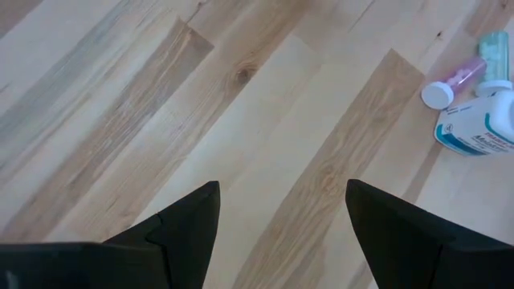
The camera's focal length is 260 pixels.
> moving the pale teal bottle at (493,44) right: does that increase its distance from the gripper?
Yes.
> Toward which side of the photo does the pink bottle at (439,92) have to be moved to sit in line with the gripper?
Left.
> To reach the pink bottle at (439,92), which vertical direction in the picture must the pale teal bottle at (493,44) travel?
Down.
